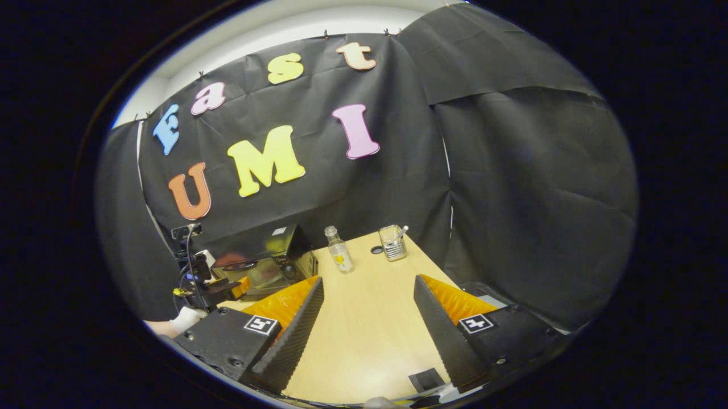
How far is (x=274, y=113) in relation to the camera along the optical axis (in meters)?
0.672

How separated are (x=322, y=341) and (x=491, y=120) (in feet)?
3.353

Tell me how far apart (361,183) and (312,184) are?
0.235 metres

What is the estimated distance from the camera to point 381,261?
615 millimetres

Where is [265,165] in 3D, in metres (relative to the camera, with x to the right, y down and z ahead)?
(-0.472, -0.235, 0.739)

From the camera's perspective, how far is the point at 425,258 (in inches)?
22.35

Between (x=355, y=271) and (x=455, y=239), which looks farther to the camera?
(x=455, y=239)

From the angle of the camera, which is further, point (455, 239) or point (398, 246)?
point (455, 239)

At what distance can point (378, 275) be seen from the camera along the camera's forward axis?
54.3 cm

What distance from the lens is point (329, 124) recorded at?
0.755 metres

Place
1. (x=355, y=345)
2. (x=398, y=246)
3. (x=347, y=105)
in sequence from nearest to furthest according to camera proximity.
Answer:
1. (x=355, y=345)
2. (x=398, y=246)
3. (x=347, y=105)

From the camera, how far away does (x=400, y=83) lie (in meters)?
0.746

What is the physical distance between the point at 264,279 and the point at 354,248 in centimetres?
38.8

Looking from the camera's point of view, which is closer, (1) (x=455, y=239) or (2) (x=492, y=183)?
(2) (x=492, y=183)

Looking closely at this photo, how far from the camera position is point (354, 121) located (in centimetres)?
76.6

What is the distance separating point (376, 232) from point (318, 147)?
1.724ft

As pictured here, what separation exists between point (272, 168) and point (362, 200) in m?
0.479

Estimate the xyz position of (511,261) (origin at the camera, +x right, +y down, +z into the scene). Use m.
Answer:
(0.733, 0.294, 0.647)

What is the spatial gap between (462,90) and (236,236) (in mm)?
1325

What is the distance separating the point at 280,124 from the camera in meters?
0.699

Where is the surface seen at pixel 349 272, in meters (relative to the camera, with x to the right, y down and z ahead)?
(-0.054, 0.246, 0.586)

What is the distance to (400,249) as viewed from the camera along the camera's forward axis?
58.8cm

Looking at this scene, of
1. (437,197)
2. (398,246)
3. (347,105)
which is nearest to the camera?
(398,246)
